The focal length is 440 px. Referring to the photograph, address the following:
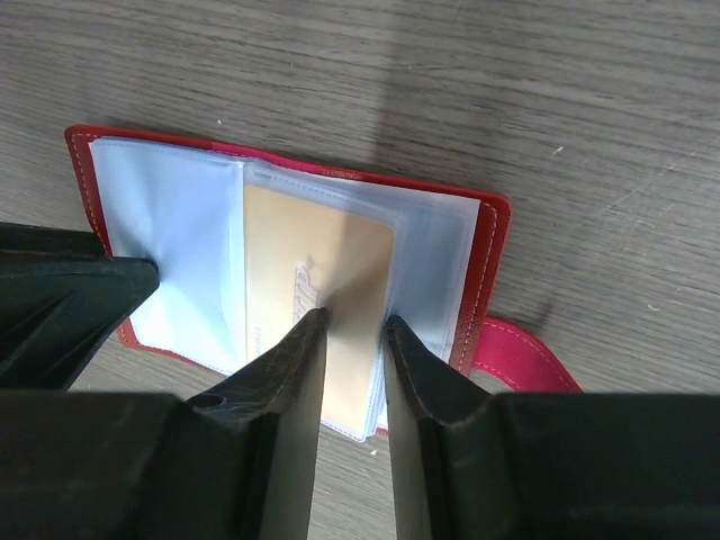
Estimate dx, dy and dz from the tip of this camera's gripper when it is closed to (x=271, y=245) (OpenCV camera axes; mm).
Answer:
(-29, -26, 4)

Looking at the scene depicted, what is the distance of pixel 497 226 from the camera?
128 millimetres

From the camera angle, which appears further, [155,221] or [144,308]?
[144,308]

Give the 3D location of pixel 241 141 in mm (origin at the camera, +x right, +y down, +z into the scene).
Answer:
(-40, -43, 147)

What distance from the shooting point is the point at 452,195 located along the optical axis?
0.129m

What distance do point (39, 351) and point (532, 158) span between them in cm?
16.1

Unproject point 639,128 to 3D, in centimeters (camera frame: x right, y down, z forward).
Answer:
(6.8, -3.5, 10.7)

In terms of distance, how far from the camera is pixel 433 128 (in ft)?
0.407

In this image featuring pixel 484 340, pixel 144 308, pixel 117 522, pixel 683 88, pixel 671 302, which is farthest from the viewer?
pixel 144 308

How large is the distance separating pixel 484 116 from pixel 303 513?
108 mm

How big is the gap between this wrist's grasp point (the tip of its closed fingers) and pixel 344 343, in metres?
0.013

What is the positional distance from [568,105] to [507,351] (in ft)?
0.247

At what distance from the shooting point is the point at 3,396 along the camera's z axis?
0.034 metres

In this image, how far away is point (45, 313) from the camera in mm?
138

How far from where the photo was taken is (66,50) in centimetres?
15.5

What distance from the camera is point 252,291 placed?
0.546 ft

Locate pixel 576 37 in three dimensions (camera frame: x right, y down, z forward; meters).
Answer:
(0.051, -0.055, 0.104)

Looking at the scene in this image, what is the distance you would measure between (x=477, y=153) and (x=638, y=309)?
65mm

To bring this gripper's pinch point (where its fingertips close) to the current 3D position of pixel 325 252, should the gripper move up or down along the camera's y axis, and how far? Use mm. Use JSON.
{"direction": "up", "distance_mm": 24}

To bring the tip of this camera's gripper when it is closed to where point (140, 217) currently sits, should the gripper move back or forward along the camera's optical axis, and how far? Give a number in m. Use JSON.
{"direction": "forward", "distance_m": 0.019}

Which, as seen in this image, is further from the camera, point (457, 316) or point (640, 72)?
point (457, 316)

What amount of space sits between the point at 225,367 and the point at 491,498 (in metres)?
0.169

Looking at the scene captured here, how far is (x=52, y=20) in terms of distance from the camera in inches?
5.98

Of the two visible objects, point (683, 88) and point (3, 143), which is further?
point (3, 143)

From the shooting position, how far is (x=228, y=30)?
0.132 meters

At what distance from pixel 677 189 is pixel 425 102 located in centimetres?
6.8

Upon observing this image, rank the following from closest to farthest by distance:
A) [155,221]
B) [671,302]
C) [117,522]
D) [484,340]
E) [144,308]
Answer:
[117,522], [671,302], [484,340], [155,221], [144,308]
